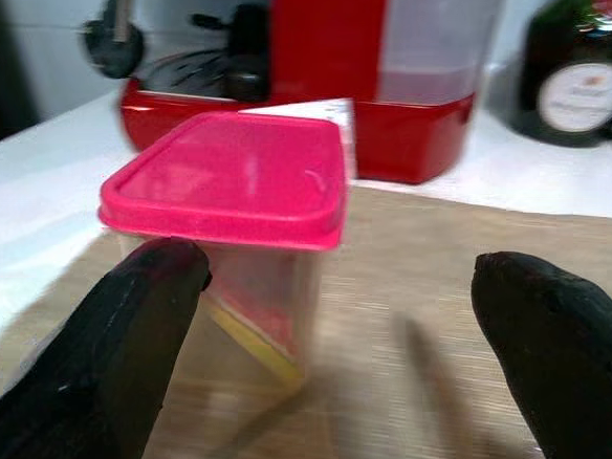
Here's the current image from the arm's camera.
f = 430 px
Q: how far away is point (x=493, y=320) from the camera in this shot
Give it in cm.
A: approximately 10 centimeters
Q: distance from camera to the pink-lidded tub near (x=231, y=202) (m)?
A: approximately 0.11 meters
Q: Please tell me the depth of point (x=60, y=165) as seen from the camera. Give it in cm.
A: approximately 29 centimeters
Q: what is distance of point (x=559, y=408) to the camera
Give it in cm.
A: approximately 7 centimeters
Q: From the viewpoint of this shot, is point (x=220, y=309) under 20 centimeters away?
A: yes
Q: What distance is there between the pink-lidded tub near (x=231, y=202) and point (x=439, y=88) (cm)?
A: approximately 19 centimeters
